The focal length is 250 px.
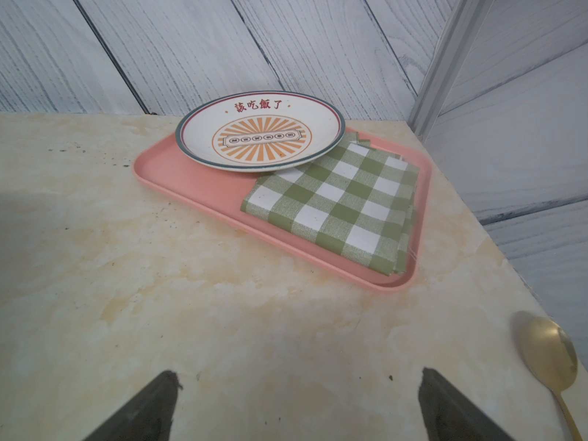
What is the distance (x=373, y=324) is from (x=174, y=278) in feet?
0.530

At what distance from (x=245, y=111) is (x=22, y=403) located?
0.337m

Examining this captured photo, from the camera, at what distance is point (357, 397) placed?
0.508 feet

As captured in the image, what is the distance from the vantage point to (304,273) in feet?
0.687

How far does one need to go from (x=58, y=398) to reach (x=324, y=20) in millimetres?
433

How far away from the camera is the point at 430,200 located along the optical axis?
28.4cm

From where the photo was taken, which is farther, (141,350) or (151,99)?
(151,99)

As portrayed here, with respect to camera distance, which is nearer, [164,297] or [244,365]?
[244,365]

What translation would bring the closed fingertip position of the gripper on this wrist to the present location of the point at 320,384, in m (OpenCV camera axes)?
(0.015, 0.047, 0.065)

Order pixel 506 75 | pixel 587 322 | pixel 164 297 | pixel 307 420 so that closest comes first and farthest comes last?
pixel 307 420, pixel 164 297, pixel 587 322, pixel 506 75

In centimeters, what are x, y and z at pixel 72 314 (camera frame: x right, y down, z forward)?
(-15.8, 6.3, 17.8)

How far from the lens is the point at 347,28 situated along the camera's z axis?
0.344 meters

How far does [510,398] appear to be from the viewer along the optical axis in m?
0.159

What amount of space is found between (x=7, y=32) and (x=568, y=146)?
0.635m

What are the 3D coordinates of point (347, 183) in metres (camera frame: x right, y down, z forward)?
(0.058, -0.036, 0.265)

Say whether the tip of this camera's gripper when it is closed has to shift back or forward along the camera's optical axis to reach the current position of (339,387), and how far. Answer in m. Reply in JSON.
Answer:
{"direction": "forward", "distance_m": 0.065}

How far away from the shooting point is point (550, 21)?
26.3 cm

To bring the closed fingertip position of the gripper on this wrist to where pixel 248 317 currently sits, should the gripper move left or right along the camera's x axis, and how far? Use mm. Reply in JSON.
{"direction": "left", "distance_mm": 37}

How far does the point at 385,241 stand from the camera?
8.35 inches

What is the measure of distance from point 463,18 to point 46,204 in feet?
1.723

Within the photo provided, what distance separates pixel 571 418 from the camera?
0.497ft

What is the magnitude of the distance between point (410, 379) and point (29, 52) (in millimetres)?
529

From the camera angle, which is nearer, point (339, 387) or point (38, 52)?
point (339, 387)

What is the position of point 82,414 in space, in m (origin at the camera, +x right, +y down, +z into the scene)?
(-0.123, 0.105, 0.142)

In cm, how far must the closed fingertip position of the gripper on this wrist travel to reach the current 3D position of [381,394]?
9.9

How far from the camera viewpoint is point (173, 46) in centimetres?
33.8

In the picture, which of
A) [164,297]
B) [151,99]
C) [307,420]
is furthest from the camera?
[151,99]
